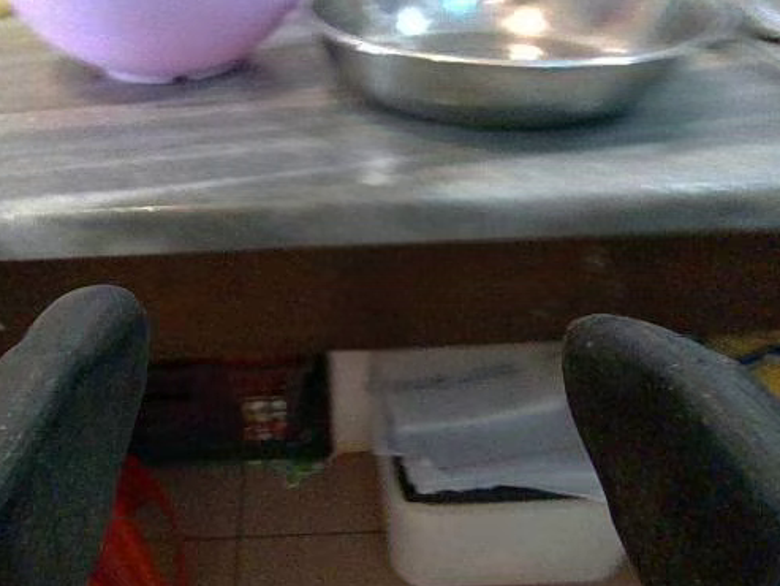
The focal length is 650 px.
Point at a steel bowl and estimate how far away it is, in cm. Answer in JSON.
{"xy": [496, 43], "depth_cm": 26.3}
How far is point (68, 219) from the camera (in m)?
0.188
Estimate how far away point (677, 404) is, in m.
0.073
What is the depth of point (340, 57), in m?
0.229
